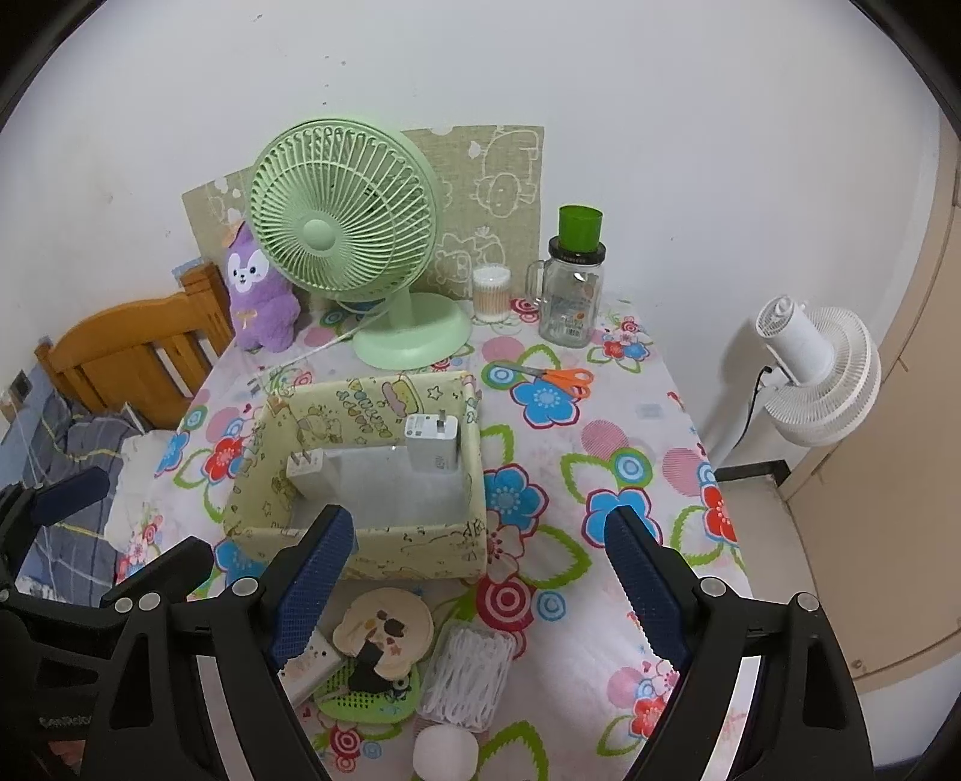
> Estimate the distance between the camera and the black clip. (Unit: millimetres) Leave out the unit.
226
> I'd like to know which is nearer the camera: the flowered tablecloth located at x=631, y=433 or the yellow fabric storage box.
yellow fabric storage box
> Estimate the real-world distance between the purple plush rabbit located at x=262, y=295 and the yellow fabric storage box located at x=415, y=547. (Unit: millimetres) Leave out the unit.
452
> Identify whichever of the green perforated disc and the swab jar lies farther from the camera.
swab jar
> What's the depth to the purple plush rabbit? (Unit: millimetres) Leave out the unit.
465
